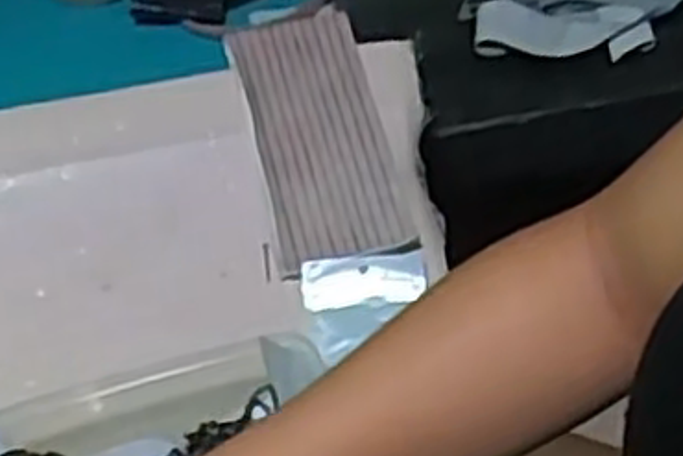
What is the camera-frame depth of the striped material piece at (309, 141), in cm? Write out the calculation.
Edge pixels: (289, 17), (351, 257)
True size across the view ~ 14.8 cm
Size in the image = sqrt((351 - 289)**2 + (257 - 17)**2) = 248 px
Focal length ~ 1200 px
Distance = focal length * true size / size in the image = 1200 * 14.8 / 248 = 71.6 cm
